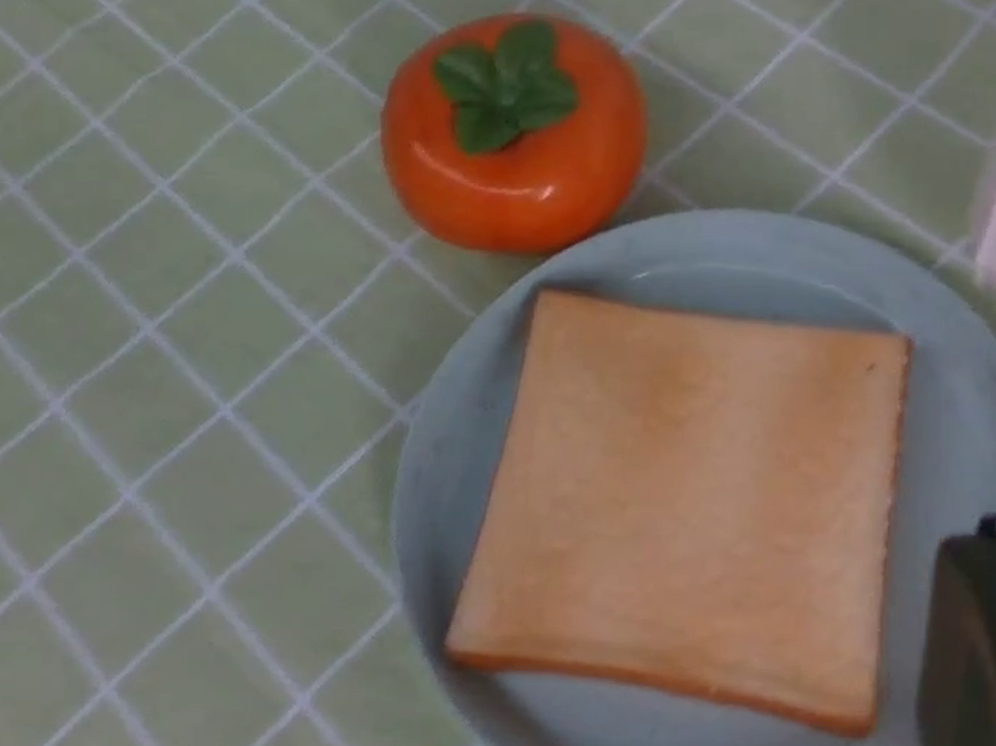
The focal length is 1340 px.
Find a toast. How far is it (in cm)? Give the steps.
Location: (678, 558)
Endpoints: (498, 467), (887, 538)
Size in pixels = sqrt((887 - 498)^2 + (538 - 467)^2) = 395 px
True size ≈ 11.3 cm
Distance from the camera = focal length * true size / size in pixels = 1340 * 11.3 / 395 = 38.3 cm
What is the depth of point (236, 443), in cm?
45.2
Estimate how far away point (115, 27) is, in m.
0.573
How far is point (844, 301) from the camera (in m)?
0.411
